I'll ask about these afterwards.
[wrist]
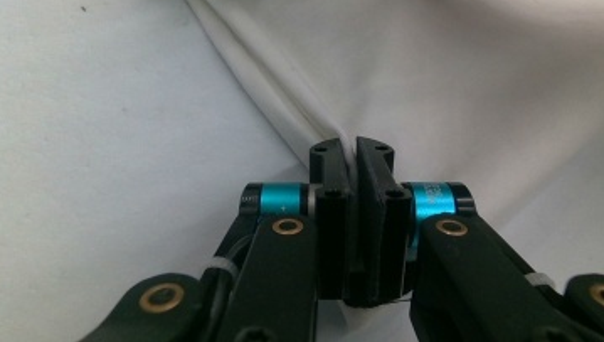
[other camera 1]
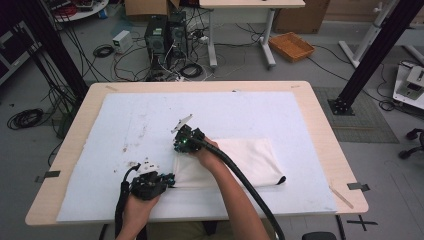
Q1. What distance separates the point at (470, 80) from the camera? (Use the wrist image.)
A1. 14.0 cm

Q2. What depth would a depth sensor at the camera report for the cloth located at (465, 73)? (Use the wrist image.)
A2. 14.1 cm

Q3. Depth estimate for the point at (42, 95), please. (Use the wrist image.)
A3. 11.4 cm

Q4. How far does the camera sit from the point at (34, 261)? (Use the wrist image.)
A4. 9.2 cm

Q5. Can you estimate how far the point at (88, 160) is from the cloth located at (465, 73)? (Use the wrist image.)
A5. 13.5 cm

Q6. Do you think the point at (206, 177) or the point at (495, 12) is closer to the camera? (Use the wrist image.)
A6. The point at (206, 177)

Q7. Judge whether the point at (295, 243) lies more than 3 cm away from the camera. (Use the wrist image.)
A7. Yes

